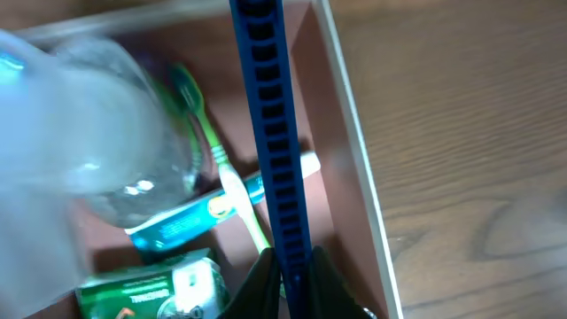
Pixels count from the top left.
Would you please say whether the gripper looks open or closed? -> Closed on a long blue object.
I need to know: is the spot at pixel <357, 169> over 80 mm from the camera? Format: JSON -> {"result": true}
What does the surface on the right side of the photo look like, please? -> Brown wood with visible grain.
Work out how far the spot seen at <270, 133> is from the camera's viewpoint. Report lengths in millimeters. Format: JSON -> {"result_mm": 69}
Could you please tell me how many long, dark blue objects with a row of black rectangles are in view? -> There is one.
